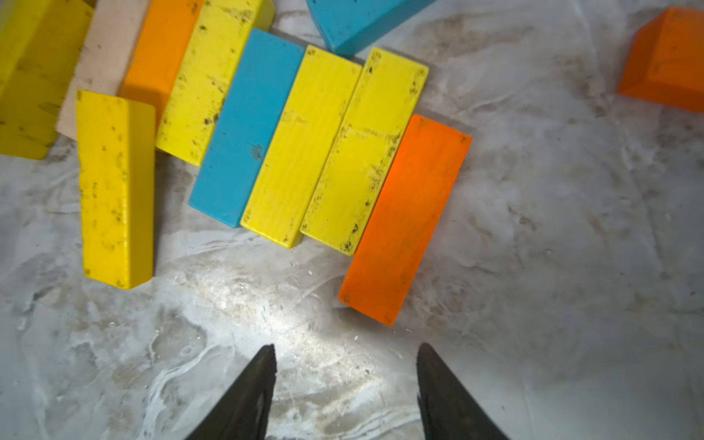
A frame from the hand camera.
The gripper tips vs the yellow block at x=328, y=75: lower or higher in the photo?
Lower.
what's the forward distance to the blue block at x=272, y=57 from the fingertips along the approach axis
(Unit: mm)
79 mm.
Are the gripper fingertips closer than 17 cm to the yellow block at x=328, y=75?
Yes.
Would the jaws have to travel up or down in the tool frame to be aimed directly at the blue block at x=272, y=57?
Up.
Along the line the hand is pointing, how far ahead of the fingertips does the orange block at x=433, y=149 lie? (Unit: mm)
53 mm.
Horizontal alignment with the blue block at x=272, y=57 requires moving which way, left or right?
Left.
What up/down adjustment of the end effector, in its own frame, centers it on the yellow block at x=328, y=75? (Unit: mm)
92 mm up.
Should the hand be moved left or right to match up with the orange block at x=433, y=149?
Right.
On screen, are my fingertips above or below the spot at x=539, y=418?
Above.
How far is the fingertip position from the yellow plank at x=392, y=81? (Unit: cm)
11 cm.
